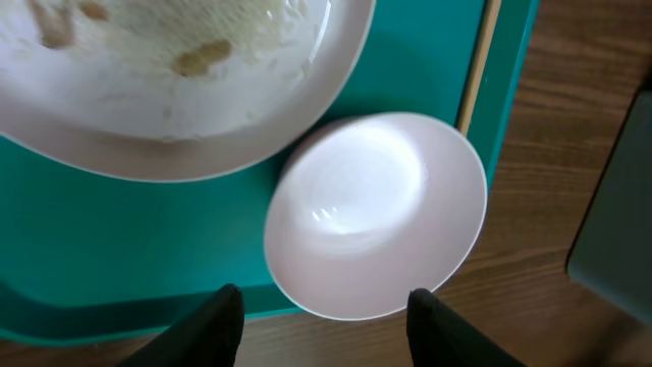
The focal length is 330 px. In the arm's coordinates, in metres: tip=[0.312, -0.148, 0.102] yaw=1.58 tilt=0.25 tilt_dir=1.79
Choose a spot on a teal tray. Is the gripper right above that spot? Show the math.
Teal tray: pixel (120, 249)
Going straight down, the gripper lands at: (279, 171)
Error right in the image ≈ -0.093 m
Error up in the image ≈ -0.041 m
Image right, in the arm's axes = (cos(yaw), sin(yaw)) = (cos(1.58), sin(1.58)) = (-0.009, 1.000)
Image up, in the arm's axes = (-sin(yaw), cos(yaw)) = (-1.000, -0.009)
Move = error right · image right + error up · image up = -0.093 · (-0.009, 1.000) + (-0.041) · (-1.000, -0.009) = (0.042, -0.093) m
Goal = tip + move = (0.312, -0.148) + (0.042, -0.093) = (0.354, -0.241) m
Distance to move = √(0.042² + (-0.093)²) = 0.102 m
Lined up (within 0.02 m)? 0.102 ≥ 0.02, so no
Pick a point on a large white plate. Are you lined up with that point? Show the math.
Large white plate: pixel (83, 122)
Going straight down, the gripper lands at: (279, 171)
Error right in the image ≈ -0.092 m
Error up in the image ≈ 0.034 m
Image right, in the arm's axes = (cos(yaw), sin(yaw)) = (cos(1.58), sin(1.58)) = (-0.009, 1.000)
Image up, in the arm's axes = (-sin(yaw), cos(yaw)) = (-1.000, -0.009)
Move = error right · image right + error up · image up = -0.092 · (-0.009, 1.000) + 0.034 · (-1.000, -0.009) = (-0.033, -0.092) m
Goal = tip + move = (0.312, -0.148) + (-0.033, -0.092) = (0.279, -0.240) m
Distance to move = √((-0.033)² + (-0.092)²) = 0.098 m
Lined up (within 0.02 m)? 0.098 ≥ 0.02, so no
